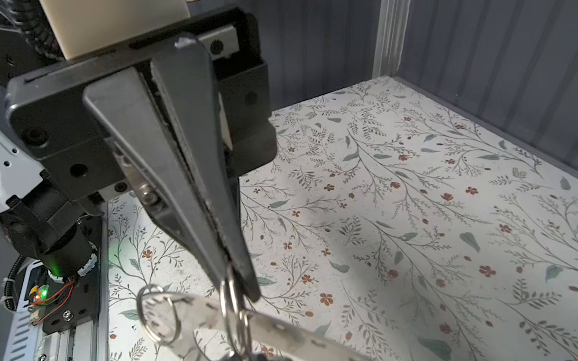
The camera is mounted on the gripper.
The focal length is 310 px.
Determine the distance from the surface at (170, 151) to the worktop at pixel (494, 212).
51.5 cm
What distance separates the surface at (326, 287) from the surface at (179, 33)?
34.6 cm
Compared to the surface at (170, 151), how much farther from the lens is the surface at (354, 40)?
70.6 cm
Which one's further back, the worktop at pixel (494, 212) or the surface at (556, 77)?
the surface at (556, 77)
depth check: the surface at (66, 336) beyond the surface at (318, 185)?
nope
